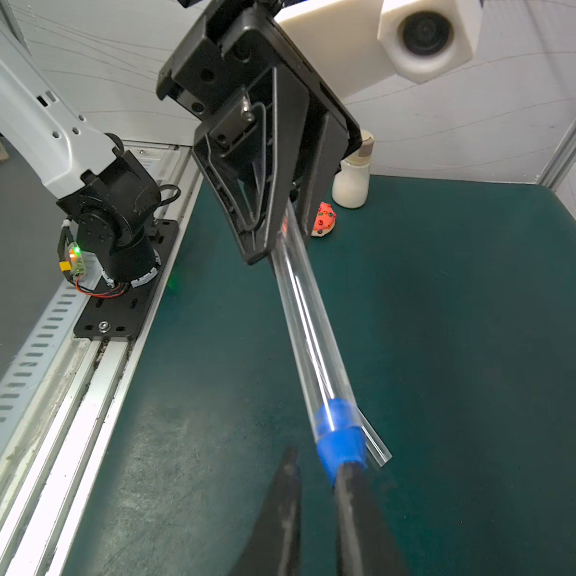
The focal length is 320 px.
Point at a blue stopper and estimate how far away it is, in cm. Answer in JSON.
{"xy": [342, 445], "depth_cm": 10.4}
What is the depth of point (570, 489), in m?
0.332
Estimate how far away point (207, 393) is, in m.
0.359
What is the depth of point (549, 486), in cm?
33.3
